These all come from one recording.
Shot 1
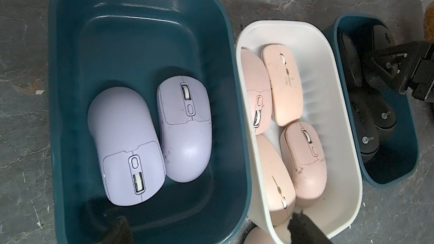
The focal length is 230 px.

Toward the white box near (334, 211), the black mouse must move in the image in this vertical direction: down.
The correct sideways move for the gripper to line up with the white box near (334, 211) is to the right.
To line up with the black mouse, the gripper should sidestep right.
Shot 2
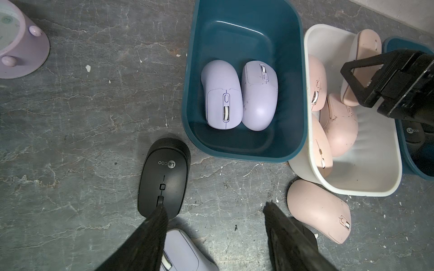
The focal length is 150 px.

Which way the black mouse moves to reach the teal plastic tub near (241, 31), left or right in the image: right.
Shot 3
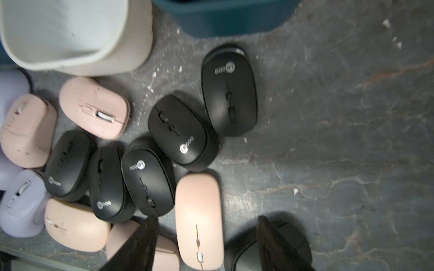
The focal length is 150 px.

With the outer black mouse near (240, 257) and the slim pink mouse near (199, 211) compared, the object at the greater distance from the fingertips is the outer black mouse.
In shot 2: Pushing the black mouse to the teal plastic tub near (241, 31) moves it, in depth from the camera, farther
